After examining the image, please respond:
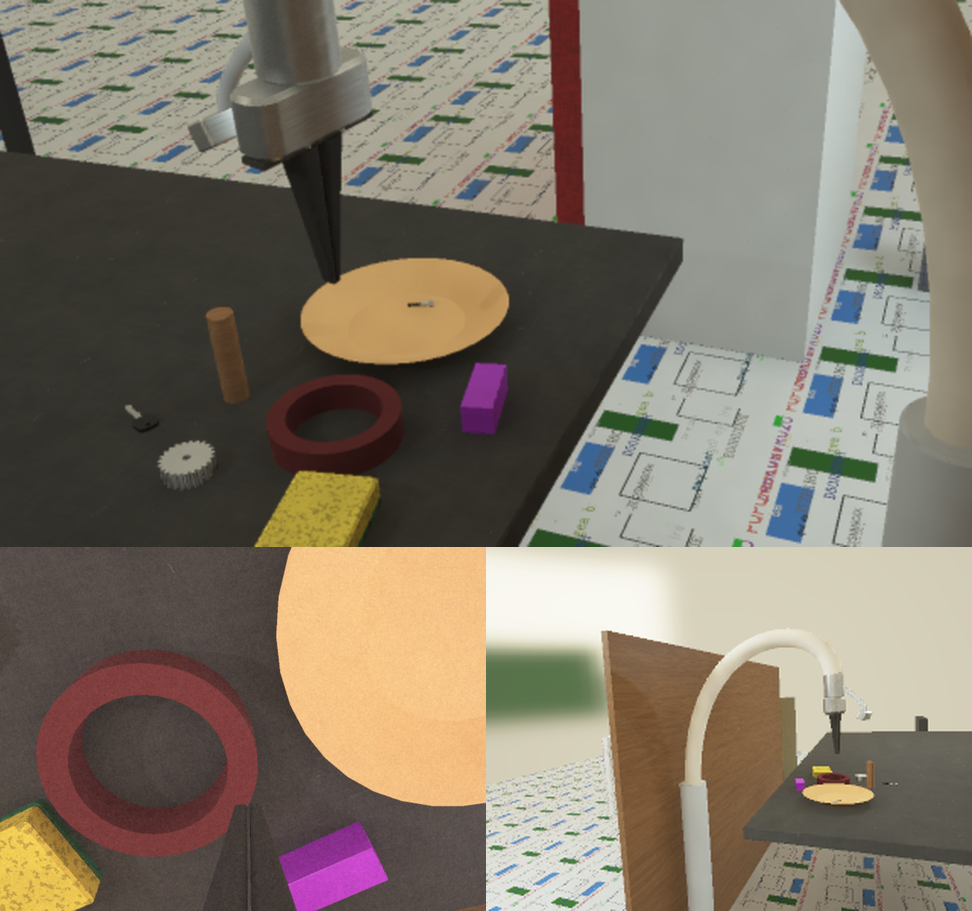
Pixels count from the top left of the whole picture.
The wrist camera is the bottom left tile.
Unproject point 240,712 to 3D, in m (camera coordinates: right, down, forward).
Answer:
(-0.001, -0.008, 0.210)

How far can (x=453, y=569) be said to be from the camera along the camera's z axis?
205 mm

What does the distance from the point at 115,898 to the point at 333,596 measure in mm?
217

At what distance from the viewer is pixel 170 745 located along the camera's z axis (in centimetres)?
24.0

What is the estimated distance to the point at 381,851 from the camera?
274 millimetres

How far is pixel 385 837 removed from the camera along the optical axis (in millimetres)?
270

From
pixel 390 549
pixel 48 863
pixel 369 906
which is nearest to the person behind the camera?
pixel 390 549

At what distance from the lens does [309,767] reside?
0.249 meters

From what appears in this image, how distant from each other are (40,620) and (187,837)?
12.7cm

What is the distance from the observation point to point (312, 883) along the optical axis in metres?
0.249

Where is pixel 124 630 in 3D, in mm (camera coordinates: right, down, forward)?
(-56, -47, 215)

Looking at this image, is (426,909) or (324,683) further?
(426,909)

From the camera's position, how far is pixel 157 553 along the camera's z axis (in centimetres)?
20.2

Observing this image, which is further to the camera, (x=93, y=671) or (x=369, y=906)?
(x=369, y=906)

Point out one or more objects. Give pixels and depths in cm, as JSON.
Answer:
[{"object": "block", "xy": [332, 868], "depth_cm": 24.6}, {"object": "plate", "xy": [390, 665], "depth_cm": 22.2}]

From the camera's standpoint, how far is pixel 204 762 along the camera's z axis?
24.5 centimetres

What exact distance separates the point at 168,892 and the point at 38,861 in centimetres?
8.1

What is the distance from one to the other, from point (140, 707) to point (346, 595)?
0.374 ft
